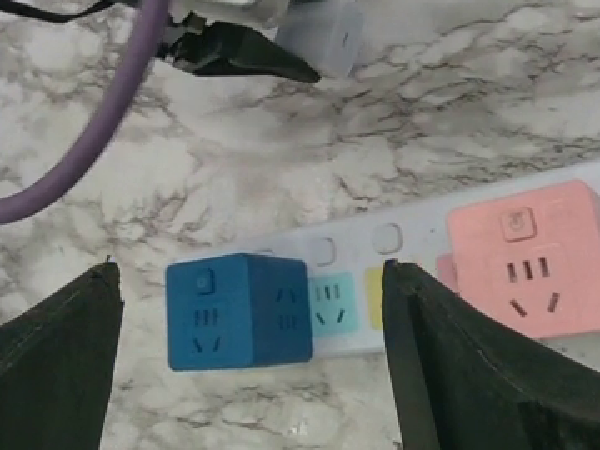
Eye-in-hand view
Query: Pixel (159, 325) is how far from the camera?
Result: About 487mm.
Query: Estimate the true distance between pixel (384, 247) and pixel (292, 420).
Result: About 134mm.
Query: Along the viewing direction, how far away is pixel (212, 315)?
Result: About 348mm.
Query: In this picture, how far from the camera is pixel (490, 59)?
Result: About 378mm.
Query: How far away from the viewer does pixel (212, 219) sit?
Result: About 472mm.
Query: What is the distance between the camera and pixel (579, 97)?
Result: About 350mm.
Query: Pixel (384, 247) — depth?
Result: About 364mm.
Query: How far is pixel (292, 420) from me, looking through this camera?
Result: About 418mm.
